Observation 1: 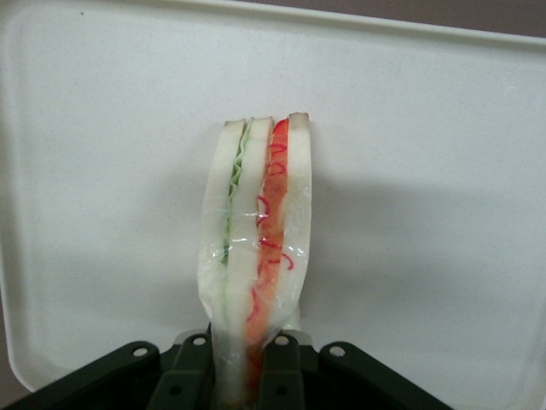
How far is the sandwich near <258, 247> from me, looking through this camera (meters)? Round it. around 0.13 m
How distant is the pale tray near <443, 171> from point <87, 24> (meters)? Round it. around 0.22 m
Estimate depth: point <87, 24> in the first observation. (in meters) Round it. around 0.18 m
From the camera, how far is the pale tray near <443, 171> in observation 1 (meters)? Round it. around 0.20 m
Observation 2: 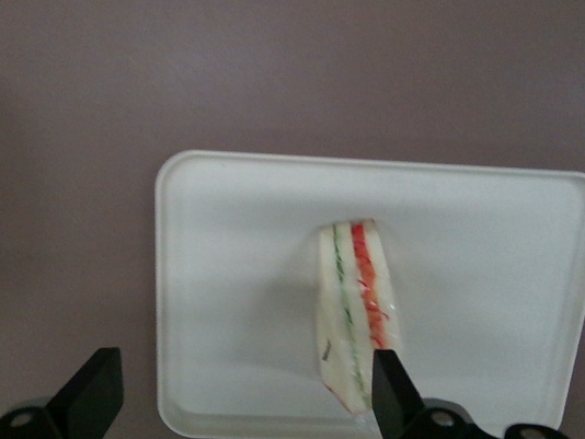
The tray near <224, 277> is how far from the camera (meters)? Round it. around 0.37 m
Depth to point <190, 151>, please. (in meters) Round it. around 0.35 m
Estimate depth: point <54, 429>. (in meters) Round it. around 0.10 m
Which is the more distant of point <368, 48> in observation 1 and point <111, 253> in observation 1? point <111, 253> in observation 1
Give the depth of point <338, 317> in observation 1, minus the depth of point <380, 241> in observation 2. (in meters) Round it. -0.14 m
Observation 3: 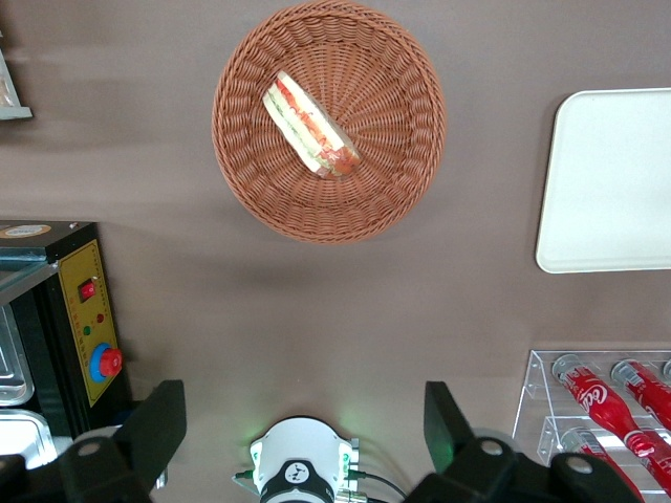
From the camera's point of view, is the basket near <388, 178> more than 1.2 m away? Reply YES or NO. NO
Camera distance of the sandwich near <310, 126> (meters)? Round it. around 0.46 m
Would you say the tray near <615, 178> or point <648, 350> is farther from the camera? point <648, 350>
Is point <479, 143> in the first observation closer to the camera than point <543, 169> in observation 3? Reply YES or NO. YES
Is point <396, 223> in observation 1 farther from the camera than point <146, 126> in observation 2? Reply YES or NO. NO
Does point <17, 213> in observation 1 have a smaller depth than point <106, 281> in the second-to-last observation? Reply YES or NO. YES
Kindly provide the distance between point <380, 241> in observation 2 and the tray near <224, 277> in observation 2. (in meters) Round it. around 0.14 m
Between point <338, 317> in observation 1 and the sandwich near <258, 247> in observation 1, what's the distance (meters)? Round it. around 0.12 m
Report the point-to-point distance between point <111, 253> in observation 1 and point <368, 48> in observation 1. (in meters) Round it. around 0.20 m
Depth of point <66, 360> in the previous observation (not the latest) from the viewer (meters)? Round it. around 0.38 m
